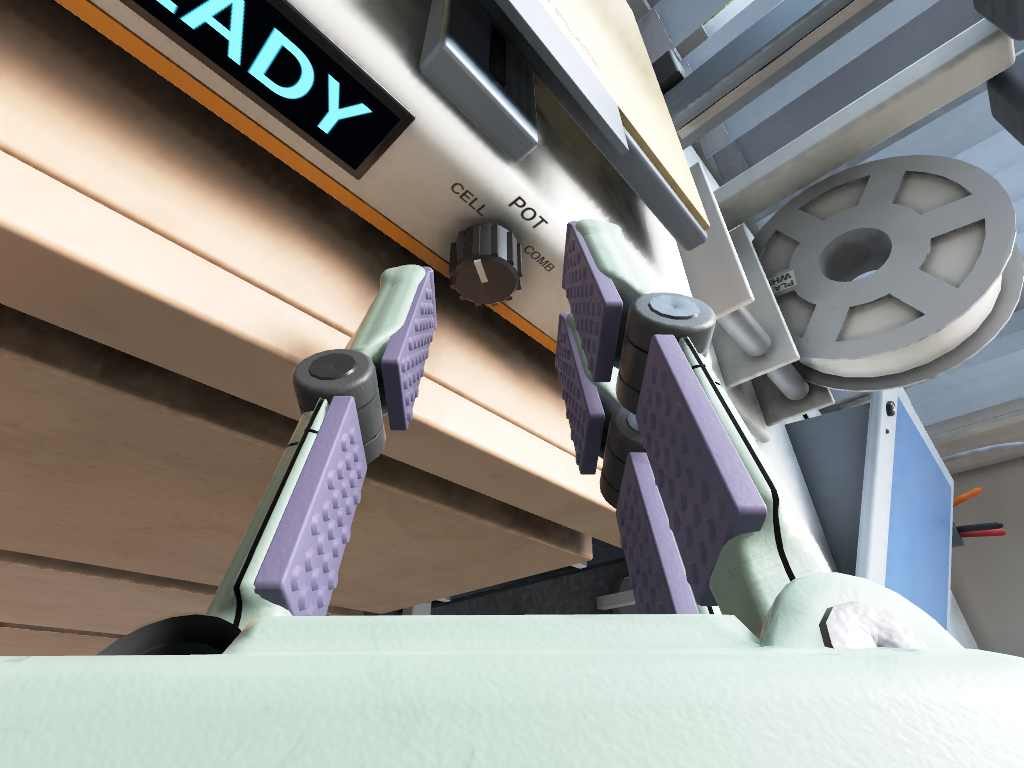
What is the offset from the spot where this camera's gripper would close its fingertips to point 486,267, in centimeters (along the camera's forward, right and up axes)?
(3.2, -0.4, 2.3)

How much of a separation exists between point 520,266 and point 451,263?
0.022 metres

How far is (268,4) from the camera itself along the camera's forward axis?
0.387 feet

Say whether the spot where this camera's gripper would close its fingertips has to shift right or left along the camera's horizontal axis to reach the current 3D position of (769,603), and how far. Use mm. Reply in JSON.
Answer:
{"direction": "right", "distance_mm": 29}

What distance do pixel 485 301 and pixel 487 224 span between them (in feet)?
0.082

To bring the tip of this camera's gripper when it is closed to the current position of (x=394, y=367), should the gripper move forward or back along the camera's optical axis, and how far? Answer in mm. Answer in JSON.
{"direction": "back", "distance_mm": 29}

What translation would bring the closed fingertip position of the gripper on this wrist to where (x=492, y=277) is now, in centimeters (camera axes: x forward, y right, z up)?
(3.6, -0.3, 2.0)

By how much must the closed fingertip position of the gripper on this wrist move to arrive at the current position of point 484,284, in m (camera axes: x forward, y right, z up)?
(0.038, -0.005, 0.019)

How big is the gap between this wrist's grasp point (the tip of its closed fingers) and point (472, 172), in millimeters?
58

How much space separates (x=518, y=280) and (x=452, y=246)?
0.083 ft

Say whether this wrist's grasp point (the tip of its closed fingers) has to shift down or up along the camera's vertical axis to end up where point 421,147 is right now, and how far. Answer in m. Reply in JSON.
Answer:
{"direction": "up", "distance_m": 0.054}

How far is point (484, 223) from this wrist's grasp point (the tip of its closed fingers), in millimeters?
54

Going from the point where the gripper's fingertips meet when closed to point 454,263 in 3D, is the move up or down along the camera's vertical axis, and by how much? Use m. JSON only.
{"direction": "up", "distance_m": 0.025}

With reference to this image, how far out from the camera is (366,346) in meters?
0.103

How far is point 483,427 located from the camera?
0.616 feet

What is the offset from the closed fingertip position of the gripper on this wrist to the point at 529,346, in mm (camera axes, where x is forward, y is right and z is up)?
(106, 12, 3)

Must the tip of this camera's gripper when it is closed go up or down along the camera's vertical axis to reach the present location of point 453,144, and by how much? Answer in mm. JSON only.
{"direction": "up", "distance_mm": 56}

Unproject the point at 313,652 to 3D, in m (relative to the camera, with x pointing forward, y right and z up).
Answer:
(0.040, -0.015, -0.021)

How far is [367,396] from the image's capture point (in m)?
0.095

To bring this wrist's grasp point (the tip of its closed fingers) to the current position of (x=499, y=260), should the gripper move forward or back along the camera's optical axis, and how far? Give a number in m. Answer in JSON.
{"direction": "forward", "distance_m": 0.031}
